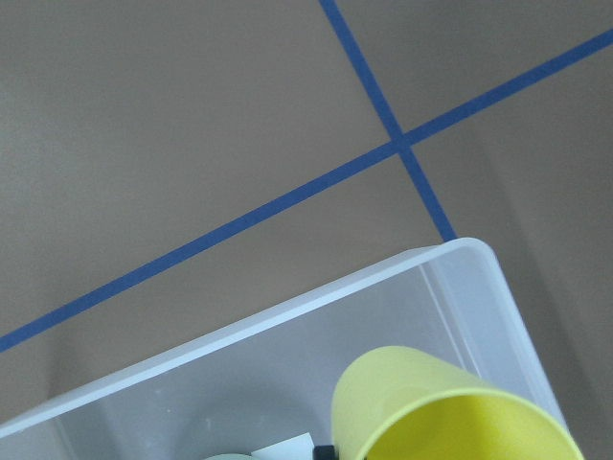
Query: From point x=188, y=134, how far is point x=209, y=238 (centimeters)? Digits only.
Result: 7.6
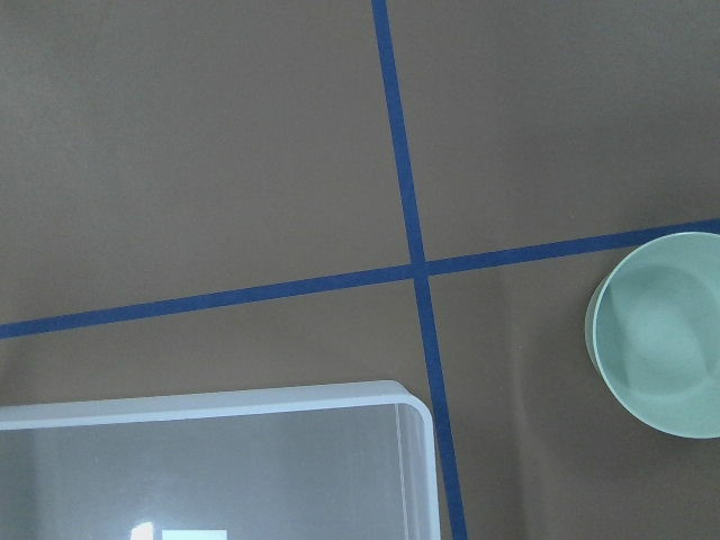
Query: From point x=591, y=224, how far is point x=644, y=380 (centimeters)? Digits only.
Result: 10.9
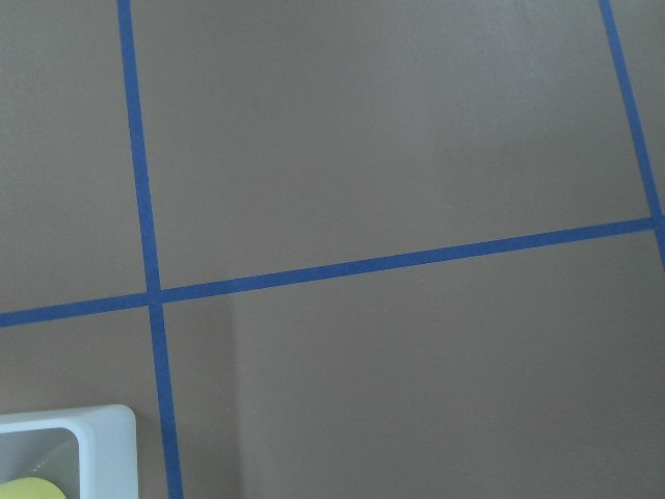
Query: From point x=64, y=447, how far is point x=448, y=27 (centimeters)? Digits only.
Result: 43.2
